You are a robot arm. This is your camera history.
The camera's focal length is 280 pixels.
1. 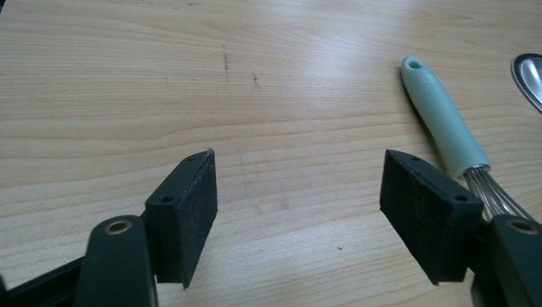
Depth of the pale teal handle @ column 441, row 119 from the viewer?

20.1 cm

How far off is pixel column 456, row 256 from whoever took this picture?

7.1 cm

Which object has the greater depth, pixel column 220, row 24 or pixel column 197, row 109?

pixel column 220, row 24

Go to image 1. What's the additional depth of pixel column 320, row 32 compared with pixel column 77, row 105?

9.7 cm

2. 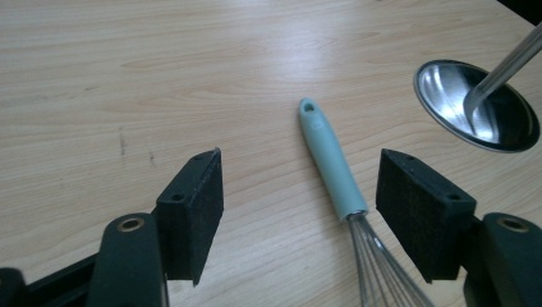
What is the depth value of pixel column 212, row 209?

9.0 cm

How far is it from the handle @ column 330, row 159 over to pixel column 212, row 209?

14.5 cm

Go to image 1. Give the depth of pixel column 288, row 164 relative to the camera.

17.7 cm

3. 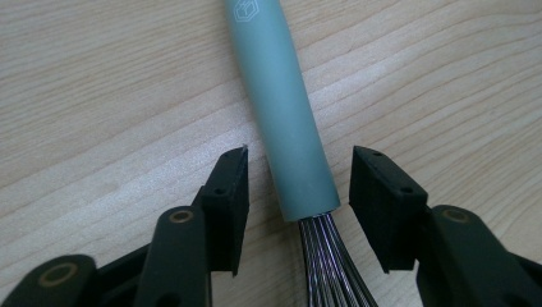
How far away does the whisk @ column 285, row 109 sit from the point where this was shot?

10.3 cm

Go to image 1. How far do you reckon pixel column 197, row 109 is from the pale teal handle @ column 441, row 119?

17.4 cm

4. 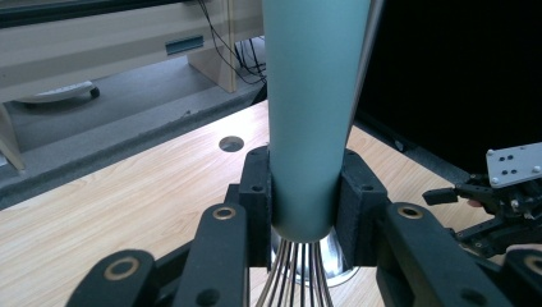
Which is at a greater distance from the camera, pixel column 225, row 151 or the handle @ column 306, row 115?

pixel column 225, row 151

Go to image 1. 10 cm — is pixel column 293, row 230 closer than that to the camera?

no

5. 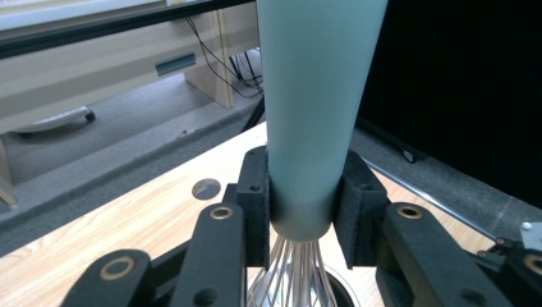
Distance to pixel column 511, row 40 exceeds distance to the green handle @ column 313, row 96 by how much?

75.9 cm

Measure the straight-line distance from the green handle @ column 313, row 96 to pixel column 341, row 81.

0.7 cm

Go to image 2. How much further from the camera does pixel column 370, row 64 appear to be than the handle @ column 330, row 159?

11.8 cm

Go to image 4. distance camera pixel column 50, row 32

107.1 cm

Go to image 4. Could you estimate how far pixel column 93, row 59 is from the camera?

121.5 cm

